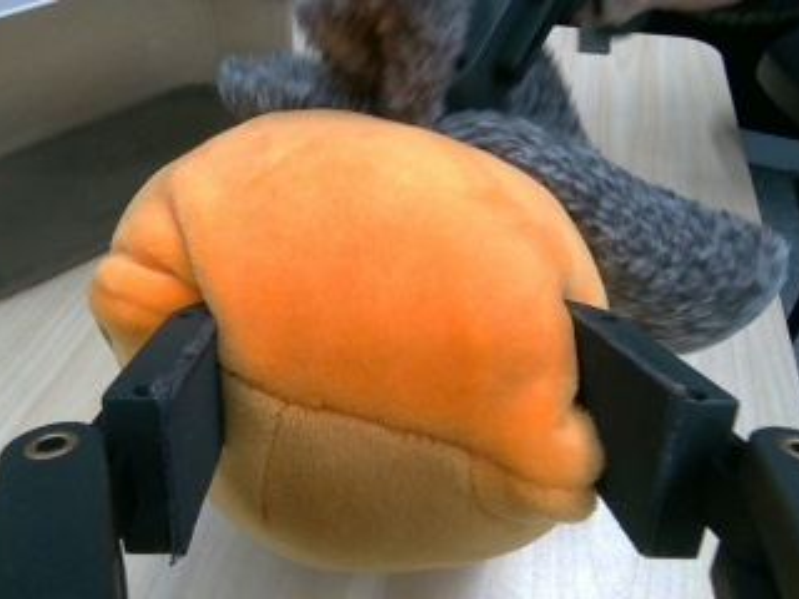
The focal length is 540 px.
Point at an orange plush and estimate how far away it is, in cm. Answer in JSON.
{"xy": [383, 260], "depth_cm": 7.9}
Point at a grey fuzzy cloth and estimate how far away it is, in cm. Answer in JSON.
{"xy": [692, 265], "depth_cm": 12.1}
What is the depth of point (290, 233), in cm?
8.2
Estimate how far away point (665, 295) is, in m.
0.12
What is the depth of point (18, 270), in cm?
24.8
